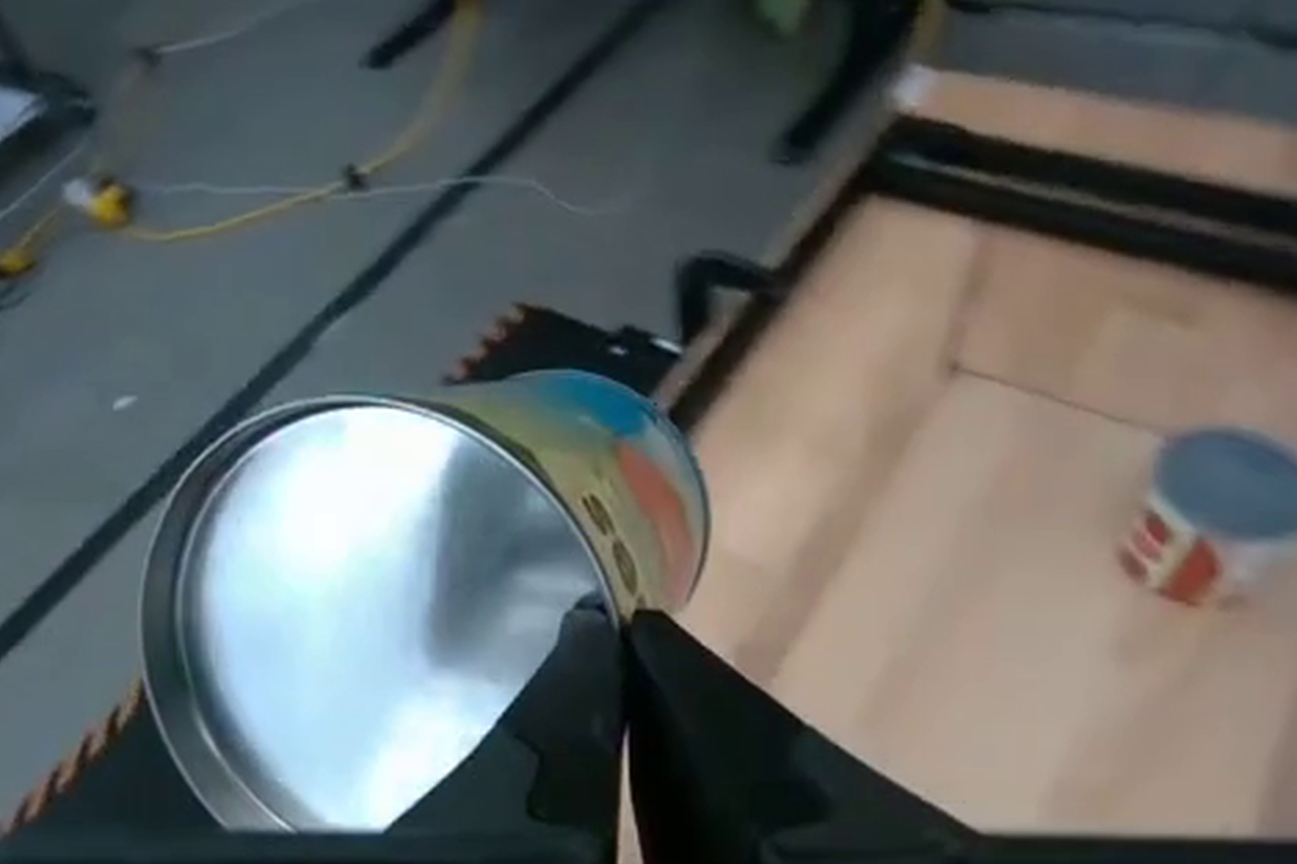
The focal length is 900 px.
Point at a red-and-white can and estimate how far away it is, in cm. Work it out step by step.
Position in the image: (1237, 495)
Edge pixels: (1191, 604), (1260, 438)
Size in the image = √((1260 - 1191)² + (604 - 438)²) = 180 px
Real size ≈ 8.1 cm
Distance from the camera = focal length · real size / size in the image = 900 · 8.1 / 180 = 40.5 cm
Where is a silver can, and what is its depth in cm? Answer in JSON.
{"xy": [393, 531], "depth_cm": 13.3}
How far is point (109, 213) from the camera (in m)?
2.627
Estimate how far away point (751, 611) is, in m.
0.515
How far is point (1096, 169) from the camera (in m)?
0.652
